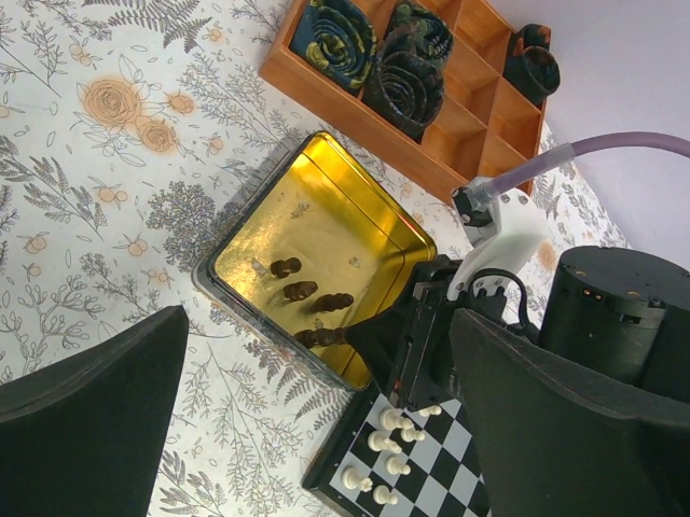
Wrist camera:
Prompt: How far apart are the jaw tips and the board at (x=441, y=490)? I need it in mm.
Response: Roughly 394 mm.

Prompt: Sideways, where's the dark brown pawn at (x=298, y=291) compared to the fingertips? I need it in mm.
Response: Left: 24 mm.

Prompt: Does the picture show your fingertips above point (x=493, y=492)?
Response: Yes.

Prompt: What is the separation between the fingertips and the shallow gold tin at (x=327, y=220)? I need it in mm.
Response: Roughly 313 mm.

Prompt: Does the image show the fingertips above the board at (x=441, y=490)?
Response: Yes.

